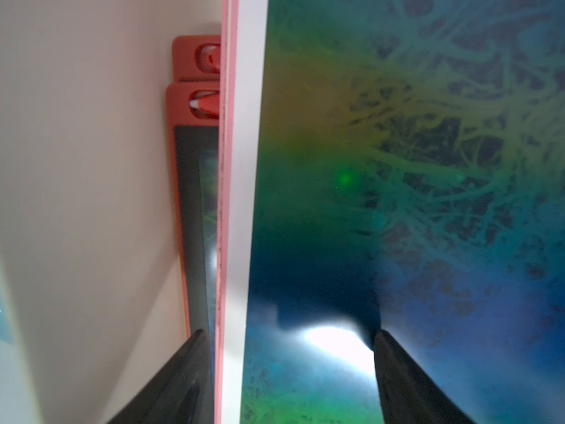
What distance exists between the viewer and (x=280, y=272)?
3.76 inches

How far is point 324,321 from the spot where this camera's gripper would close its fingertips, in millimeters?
14

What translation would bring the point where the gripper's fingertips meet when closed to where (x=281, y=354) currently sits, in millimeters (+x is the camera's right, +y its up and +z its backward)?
(-6, -9, -9)

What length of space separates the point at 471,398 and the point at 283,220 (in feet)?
0.367

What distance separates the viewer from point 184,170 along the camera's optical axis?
0.122 meters

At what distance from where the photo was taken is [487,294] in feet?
0.287

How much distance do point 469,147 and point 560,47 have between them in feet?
0.098

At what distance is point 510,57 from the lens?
0.060 meters

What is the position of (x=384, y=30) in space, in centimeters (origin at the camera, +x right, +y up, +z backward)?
(2.9, 4.7, -6.4)

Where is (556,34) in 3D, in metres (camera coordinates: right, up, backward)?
(0.072, 0.044, -0.058)

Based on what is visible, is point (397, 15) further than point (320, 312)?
No

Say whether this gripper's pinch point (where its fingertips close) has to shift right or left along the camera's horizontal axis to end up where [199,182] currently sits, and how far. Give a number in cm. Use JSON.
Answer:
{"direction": "left", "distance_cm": 4.7}

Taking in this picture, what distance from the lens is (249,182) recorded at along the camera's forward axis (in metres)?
0.087

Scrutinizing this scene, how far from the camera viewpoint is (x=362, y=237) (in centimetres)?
8.7

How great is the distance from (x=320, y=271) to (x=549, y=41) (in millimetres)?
92

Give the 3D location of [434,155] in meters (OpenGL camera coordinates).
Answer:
(0.049, 0.017, -0.073)

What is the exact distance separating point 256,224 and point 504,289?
0.097 metres

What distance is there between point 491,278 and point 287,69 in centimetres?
10.1

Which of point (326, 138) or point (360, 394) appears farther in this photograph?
point (360, 394)

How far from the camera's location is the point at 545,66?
0.196 ft

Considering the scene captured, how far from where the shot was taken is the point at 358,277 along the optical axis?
3.60 inches

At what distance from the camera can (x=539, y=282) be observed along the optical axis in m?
0.084

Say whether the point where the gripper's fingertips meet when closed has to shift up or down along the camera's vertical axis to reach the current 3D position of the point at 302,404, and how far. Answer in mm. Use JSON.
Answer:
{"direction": "down", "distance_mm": 35}

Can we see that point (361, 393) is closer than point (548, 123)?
No

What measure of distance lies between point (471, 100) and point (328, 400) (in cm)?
12.5
